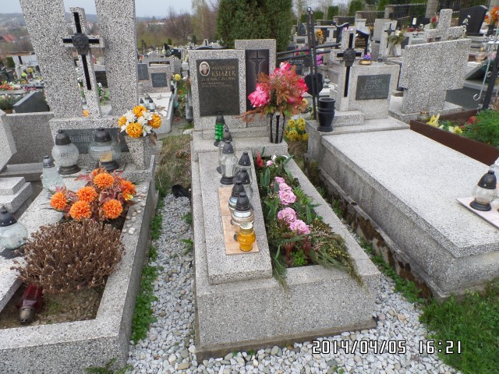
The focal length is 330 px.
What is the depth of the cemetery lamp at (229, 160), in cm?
234.8
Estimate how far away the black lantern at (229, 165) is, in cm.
234.8
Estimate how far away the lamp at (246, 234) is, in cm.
174.0
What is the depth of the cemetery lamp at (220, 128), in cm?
300.5
